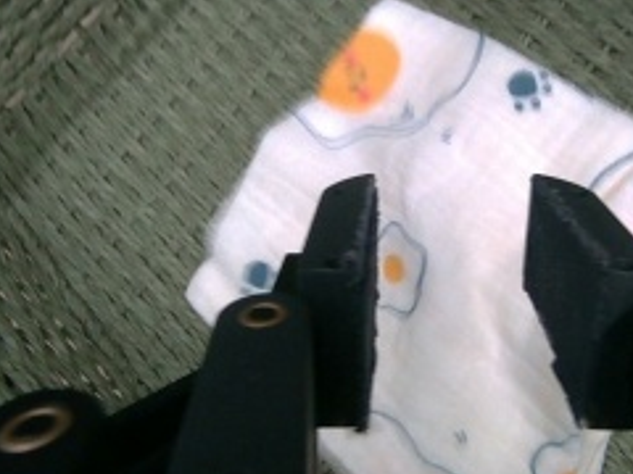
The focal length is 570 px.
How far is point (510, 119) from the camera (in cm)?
20.0
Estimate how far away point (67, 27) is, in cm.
26.2
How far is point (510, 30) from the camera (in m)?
0.22
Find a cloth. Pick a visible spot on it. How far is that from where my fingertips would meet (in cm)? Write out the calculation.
Where the fingertips would meet: at (452, 225), depth ≈ 11.4 cm
Cloth: at (436, 114), depth ≈ 20.6 cm
Ahead = object depth - fingertip depth = 20.6 - 11.4 = 9.2 cm
Right of the fingertips ≈ 0.2 cm
Down from the fingertips ≈ -3.4 cm
Straight-line distance = √(ahead² + right² + down²) = √(9.2² + 0.2² + (-3.4)²) = 9.8 cm
